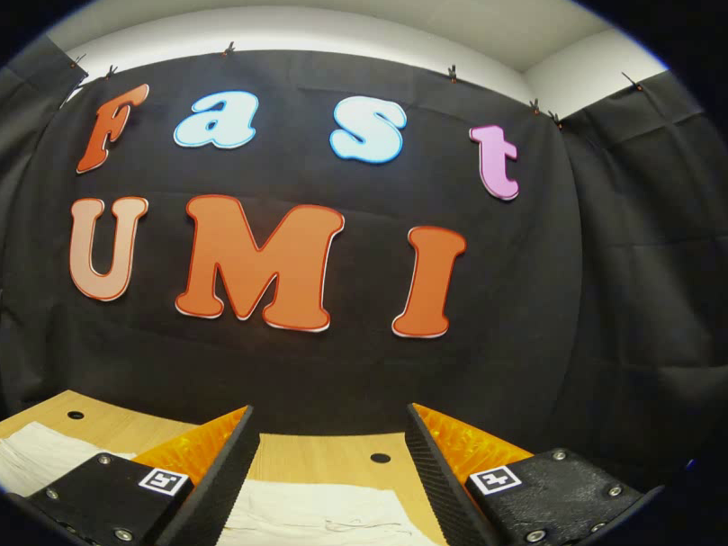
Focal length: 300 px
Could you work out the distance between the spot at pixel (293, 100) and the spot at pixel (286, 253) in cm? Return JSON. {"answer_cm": 51.7}
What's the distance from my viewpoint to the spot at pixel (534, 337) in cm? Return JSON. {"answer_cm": 86.2}
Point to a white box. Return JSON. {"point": null}
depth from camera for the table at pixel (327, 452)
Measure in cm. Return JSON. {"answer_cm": 60.6}
